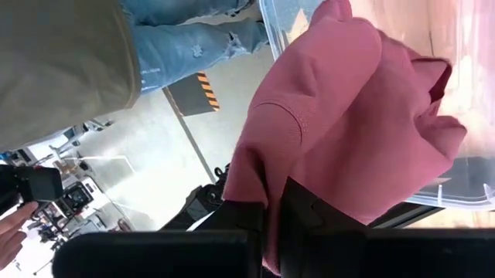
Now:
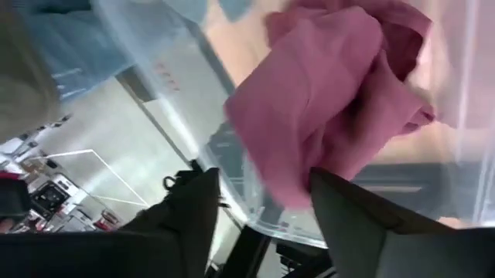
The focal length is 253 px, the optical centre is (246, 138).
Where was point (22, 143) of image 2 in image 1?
[67, 141]
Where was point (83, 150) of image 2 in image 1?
[117, 156]
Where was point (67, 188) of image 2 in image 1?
[92, 191]
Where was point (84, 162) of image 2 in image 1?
[114, 168]
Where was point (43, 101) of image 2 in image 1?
[128, 91]
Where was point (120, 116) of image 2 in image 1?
[158, 127]
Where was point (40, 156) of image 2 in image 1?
[76, 157]
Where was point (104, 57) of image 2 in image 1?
[178, 63]
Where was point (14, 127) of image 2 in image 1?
[102, 108]
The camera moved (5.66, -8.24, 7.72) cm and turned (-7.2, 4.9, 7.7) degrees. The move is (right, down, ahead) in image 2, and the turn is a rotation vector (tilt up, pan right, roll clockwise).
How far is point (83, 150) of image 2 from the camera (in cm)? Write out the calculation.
Match in image 1: (117, 156)
Lens distortion: small
With the camera's turn undone = (117, 156) rotated by (7.2, -4.9, -7.7) degrees = (91, 144)
Disparity in x = 91 - 83 = 8 px, too small to triangulate
Depth by eye ≈ 346.3 cm
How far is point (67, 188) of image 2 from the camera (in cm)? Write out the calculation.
Match in image 1: (92, 191)
Lens distortion: small
With the camera's turn undone = (92, 191) rotated by (7.2, -4.9, -7.7) degrees = (72, 183)
Disparity in x = 72 - 67 = 5 px, too small to triangulate
Depth by eye ≈ 476.2 cm
